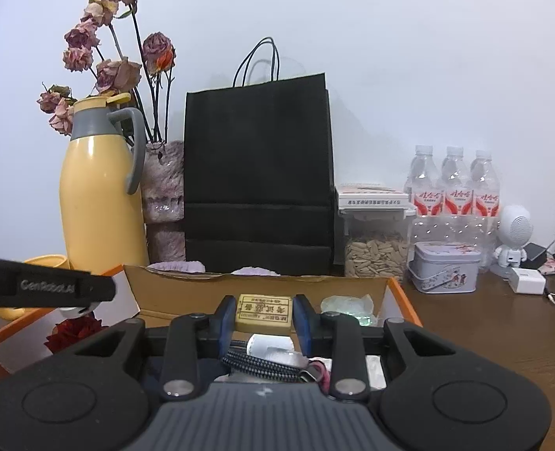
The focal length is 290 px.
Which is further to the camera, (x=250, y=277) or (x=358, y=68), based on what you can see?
(x=358, y=68)

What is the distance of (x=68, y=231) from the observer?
359 millimetres

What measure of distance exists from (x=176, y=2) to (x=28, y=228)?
935 mm

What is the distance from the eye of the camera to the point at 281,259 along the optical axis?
46.5 cm

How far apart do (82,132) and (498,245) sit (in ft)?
2.44

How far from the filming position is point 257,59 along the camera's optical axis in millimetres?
520

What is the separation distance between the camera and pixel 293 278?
0.995 feet

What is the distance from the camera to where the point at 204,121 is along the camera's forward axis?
0.47 meters

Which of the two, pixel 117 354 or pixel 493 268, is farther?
pixel 493 268

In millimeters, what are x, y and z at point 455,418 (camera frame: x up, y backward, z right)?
(-37, -39, 35)

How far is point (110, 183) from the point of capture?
36.6 cm

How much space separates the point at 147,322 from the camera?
329 mm

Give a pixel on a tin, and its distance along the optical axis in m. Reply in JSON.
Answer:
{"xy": [446, 268], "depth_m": 0.383}

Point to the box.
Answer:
(259,294)

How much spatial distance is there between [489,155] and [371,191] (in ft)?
0.87

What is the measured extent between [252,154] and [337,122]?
181 millimetres

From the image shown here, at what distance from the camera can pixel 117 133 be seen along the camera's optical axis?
38.3cm

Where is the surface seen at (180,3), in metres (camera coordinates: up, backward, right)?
(0.533, -0.524, -0.224)

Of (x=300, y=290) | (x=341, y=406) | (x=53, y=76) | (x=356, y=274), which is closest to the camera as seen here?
(x=341, y=406)

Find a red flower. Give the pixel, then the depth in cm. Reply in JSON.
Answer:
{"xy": [74, 331], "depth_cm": 17.0}

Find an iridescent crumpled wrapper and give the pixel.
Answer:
(349, 306)

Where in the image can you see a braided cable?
(263, 365)
